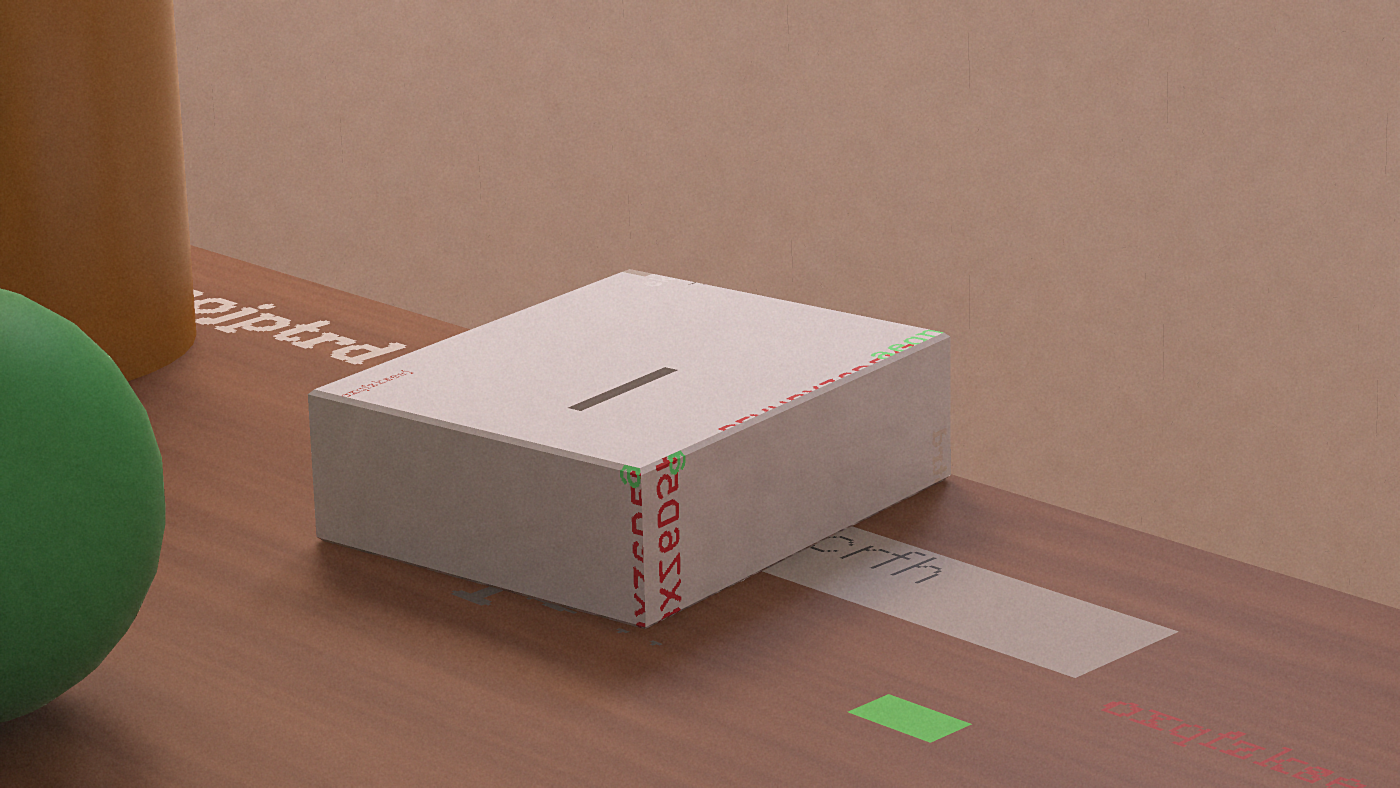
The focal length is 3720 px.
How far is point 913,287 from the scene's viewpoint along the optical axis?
100.3cm

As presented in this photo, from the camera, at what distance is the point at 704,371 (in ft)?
2.042

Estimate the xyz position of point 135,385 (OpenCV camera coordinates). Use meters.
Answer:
(-0.108, -0.002, 0.709)

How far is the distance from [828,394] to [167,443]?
0.134m

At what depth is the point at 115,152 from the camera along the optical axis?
69.8 centimetres

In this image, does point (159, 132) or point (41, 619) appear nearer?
point (41, 619)

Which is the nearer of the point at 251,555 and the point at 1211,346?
the point at 251,555

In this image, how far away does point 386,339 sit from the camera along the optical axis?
73.3 centimetres

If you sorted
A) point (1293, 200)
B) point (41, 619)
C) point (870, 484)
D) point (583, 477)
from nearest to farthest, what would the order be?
point (41, 619) → point (583, 477) → point (870, 484) → point (1293, 200)

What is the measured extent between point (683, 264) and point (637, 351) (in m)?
0.435

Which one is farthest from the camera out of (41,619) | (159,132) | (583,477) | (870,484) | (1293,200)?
(1293,200)

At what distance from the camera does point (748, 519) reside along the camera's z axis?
0.602 meters

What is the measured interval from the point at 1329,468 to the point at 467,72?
323 millimetres

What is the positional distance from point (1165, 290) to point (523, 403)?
0.362 meters

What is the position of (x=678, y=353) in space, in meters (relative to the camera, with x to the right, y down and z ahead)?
(-0.004, -0.007, 0.632)

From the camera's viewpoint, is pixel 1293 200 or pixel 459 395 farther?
pixel 1293 200

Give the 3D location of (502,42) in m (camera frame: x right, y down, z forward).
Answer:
(-0.058, -0.104, 1.101)

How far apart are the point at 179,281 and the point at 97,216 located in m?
0.029

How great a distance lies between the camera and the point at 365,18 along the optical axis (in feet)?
3.757

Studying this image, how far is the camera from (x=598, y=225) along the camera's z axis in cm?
109.0

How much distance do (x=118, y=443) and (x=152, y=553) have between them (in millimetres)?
19

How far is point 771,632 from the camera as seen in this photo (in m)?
0.584

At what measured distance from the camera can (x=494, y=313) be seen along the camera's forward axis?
1.135 metres
